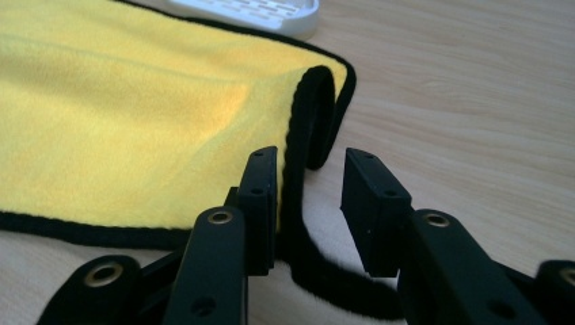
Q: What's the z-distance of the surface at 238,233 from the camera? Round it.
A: Roughly 6 centimeters.
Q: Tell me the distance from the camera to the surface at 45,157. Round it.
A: Roughly 18 centimeters from the viewpoint.
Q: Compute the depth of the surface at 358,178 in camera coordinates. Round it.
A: Its depth is about 9 centimeters.
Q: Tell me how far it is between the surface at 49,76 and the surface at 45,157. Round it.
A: Looks like 7 centimeters.
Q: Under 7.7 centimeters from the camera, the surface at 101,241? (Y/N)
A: N
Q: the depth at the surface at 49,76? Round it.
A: Around 21 centimeters.
